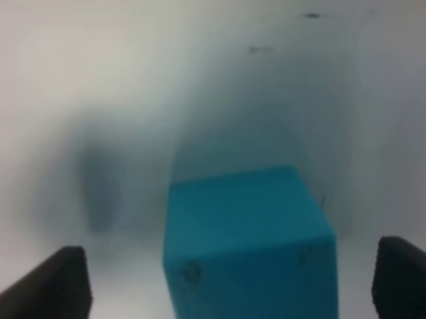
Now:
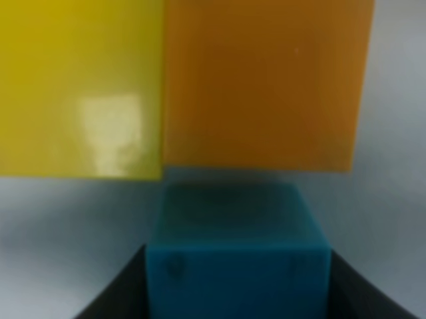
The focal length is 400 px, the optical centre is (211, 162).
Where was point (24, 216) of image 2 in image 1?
out of view
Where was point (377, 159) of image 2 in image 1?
out of view
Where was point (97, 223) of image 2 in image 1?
out of view
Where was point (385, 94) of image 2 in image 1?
out of view
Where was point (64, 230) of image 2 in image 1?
out of view
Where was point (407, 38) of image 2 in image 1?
out of view
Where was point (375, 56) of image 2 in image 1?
out of view
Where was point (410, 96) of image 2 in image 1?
out of view
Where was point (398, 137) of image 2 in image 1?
out of view
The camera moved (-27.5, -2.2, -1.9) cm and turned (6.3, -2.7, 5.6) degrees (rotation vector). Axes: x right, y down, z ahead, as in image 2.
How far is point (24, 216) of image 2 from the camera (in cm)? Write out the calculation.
Match in image 1: out of view, so can't triangulate
Depth by eye ~ 12.5 cm
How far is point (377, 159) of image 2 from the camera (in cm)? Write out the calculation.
Match in image 1: out of view, so can't triangulate
Depth by eye ~ 12.1 cm
